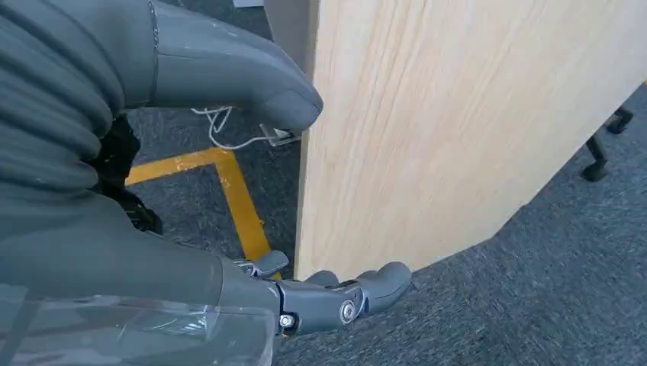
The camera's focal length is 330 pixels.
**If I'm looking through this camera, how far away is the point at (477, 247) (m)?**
0.892 m

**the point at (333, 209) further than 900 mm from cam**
no

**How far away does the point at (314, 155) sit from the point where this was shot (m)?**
0.324 m

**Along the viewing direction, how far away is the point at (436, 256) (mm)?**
810 mm

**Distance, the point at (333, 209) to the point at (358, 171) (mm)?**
66 mm

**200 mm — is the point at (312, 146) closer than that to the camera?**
no

